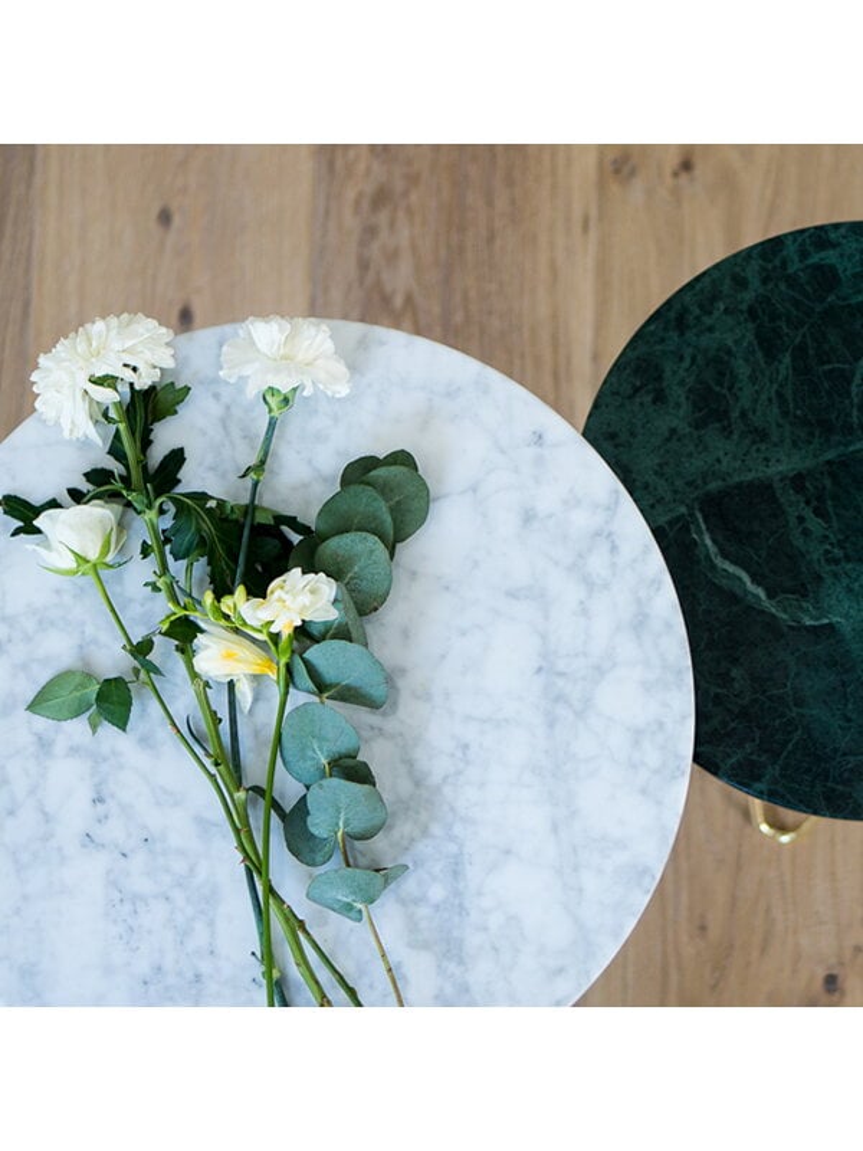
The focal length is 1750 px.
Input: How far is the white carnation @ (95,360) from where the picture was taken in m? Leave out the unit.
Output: 0.89
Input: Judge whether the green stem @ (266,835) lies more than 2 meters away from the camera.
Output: no
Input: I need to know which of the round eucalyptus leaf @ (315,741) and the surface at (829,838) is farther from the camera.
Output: surface at (829,838)
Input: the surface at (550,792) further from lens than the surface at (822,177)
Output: no
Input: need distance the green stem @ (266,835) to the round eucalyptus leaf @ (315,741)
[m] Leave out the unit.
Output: 0.05
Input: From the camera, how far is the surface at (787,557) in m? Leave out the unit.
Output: 1.03
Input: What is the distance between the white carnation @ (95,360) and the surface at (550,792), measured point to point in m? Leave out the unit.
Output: 0.33
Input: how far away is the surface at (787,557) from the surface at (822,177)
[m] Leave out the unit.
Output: 0.36
